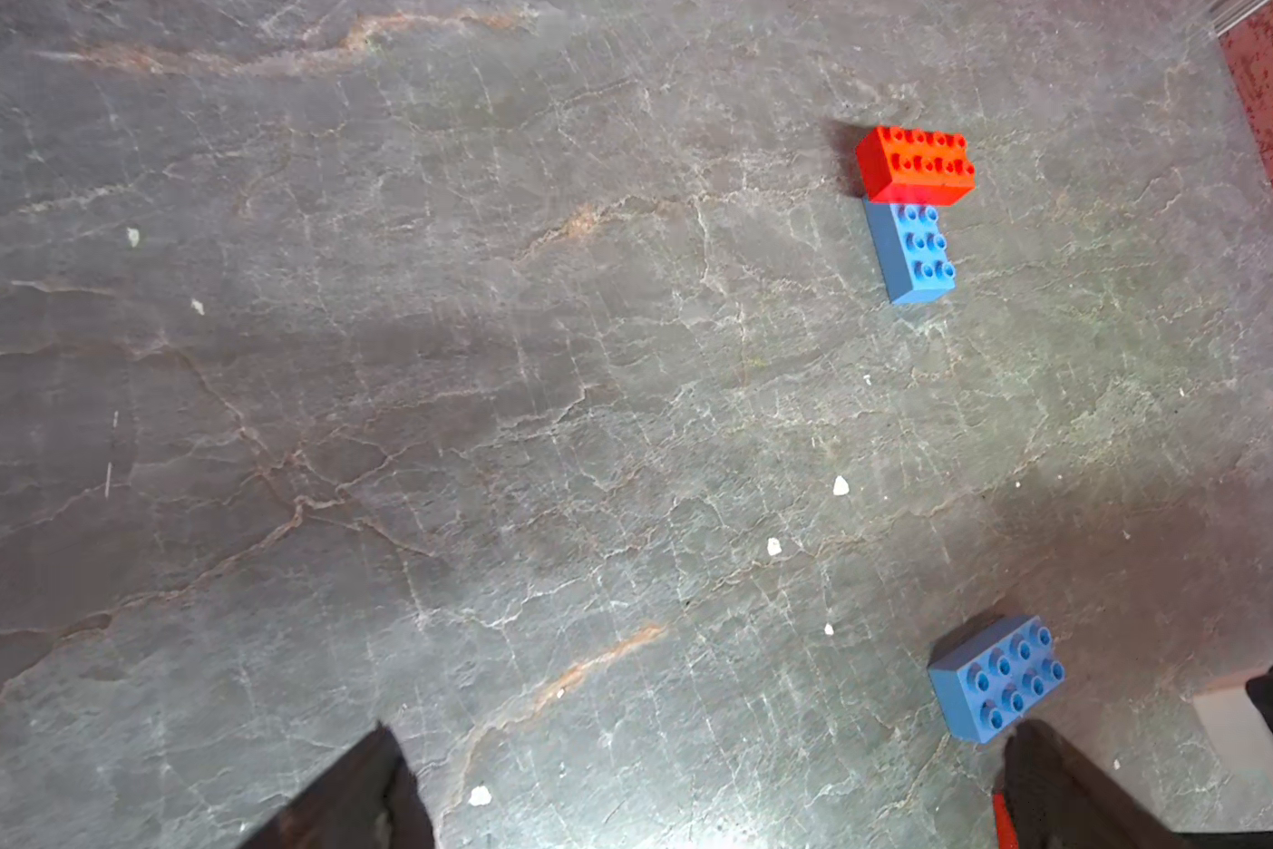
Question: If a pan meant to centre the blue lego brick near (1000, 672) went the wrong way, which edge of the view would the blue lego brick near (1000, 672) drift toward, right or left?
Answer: Right

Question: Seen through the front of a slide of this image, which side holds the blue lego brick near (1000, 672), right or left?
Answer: Right

